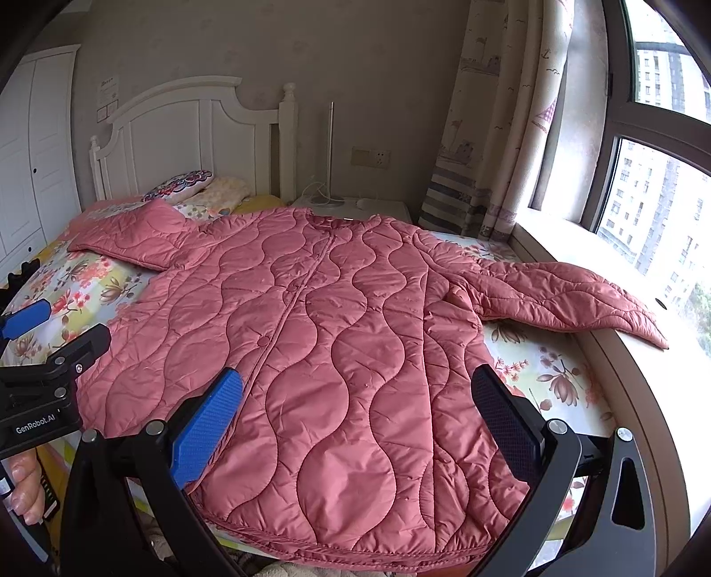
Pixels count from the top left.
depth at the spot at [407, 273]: 16.3 in.
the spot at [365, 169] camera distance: 45.3 in.
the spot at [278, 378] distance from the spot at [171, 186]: 42.0 in.
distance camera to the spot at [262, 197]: 45.2 in.
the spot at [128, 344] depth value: 9.6 in.
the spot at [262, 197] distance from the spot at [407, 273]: 38.7 in.
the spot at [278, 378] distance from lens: 9.6 in.
